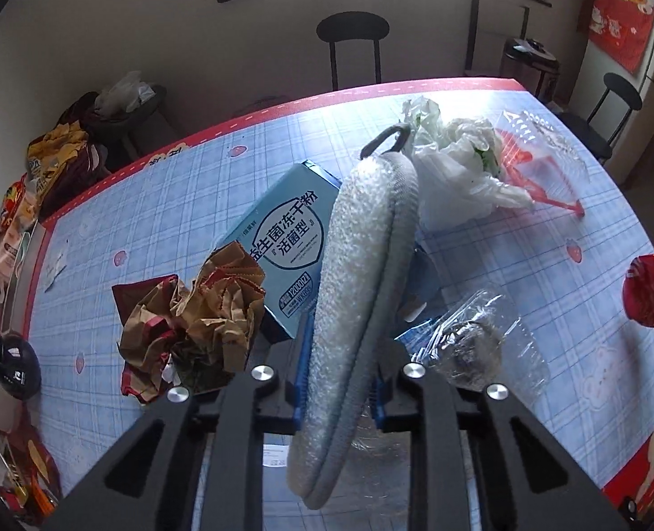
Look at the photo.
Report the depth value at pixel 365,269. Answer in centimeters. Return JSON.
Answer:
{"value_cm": 8.0}
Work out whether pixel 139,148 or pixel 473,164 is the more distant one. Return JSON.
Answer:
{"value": "pixel 139,148"}
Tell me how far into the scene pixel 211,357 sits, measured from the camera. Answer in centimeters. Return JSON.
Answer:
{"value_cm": 16.8}
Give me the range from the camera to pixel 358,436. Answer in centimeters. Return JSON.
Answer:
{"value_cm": 15.3}
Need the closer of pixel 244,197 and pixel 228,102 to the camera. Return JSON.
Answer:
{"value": "pixel 244,197"}
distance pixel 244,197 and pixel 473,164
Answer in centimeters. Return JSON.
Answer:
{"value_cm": 24.6}
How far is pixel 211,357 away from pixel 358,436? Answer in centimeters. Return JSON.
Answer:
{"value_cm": 11.0}
